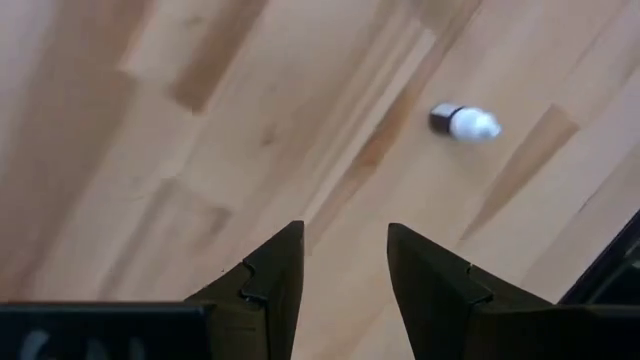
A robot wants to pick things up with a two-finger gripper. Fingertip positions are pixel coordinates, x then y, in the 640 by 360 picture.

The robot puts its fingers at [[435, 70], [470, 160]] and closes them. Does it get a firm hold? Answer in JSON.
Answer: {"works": true}

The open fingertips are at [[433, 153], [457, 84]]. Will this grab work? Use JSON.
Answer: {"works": true}

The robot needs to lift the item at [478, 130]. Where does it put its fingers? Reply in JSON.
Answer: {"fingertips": [[440, 152], [459, 87]]}

